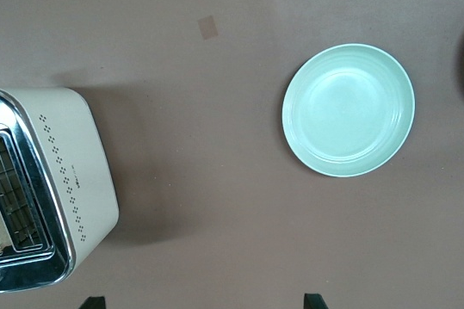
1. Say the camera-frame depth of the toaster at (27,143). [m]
0.371 meters
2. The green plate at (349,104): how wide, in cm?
19.9 centimeters
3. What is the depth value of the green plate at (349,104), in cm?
51.5 centimeters
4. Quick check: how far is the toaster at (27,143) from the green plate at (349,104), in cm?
44.2 centimeters
